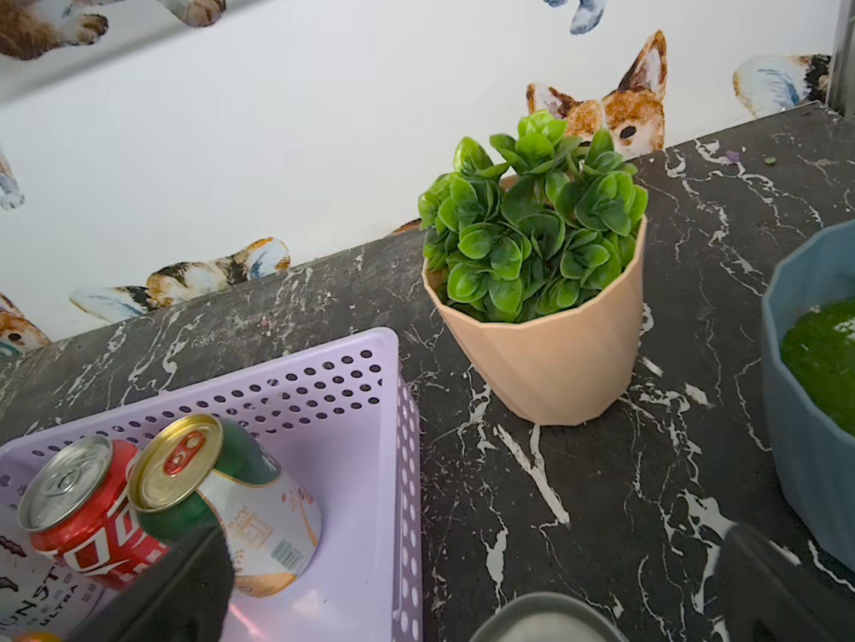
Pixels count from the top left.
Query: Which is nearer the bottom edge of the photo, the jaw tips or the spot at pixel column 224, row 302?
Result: the jaw tips
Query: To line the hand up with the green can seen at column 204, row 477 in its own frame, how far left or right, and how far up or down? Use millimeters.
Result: left by 146 mm, then down by 123 mm
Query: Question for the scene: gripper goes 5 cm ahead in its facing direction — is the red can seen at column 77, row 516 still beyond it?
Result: yes
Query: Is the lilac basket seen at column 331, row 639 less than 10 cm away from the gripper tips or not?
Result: no
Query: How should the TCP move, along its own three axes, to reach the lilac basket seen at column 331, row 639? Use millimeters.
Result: left by 87 mm, then down by 231 mm, then forward by 109 mm
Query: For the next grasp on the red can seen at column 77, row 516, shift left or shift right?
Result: left
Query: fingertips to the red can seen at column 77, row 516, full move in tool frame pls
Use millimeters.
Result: left by 224 mm, then down by 152 mm, then forward by 125 mm
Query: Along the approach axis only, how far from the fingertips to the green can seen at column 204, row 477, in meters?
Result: 0.126 m
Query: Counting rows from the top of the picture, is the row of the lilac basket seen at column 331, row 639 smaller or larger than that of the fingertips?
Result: larger
